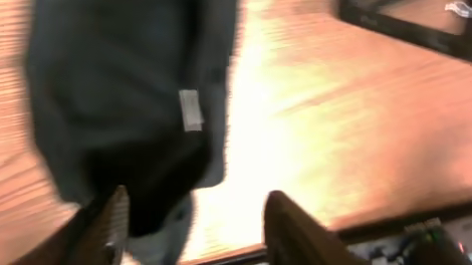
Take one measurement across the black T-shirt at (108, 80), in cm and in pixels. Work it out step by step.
True size ~ 17.3 cm
Edges: (26, 74), (225, 90)
Size in pixels = sqrt((225 - 26)**2 + (90 - 74)**2) = 200 px
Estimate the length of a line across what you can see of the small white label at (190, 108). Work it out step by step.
True size ~ 3.9 cm
Edges: (188, 89), (194, 131)
Size in pixels = sqrt((194 - 188)**2 + (131 - 89)**2) = 42 px
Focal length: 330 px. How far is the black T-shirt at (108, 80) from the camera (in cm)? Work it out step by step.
Depth = focal length * true size / size in pixels = 330 * 17.3 / 200 = 28.5 cm
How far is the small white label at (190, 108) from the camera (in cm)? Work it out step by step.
Depth = focal length * true size / size in pixels = 330 * 3.9 / 42 = 30.6 cm
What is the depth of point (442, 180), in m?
0.395
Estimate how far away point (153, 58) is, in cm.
26.8
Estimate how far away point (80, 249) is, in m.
0.061
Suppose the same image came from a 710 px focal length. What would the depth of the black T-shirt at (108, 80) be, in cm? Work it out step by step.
Depth = focal length * true size / size in pixels = 710 * 17.3 / 200 = 61.4 cm
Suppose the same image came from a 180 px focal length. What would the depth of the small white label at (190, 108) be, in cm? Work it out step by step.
Depth = focal length * true size / size in pixels = 180 * 3.9 / 42 = 16.7 cm
